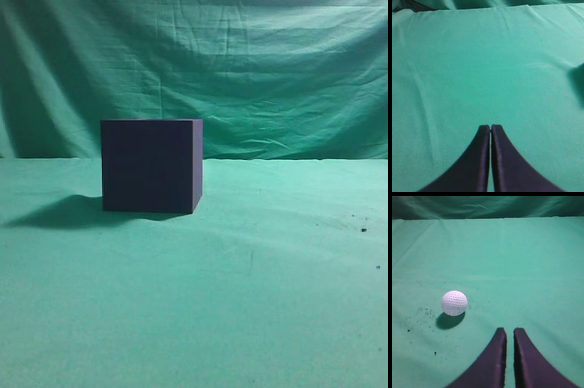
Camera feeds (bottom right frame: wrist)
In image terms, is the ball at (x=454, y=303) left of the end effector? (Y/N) Y
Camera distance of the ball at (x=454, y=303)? 0.293 m
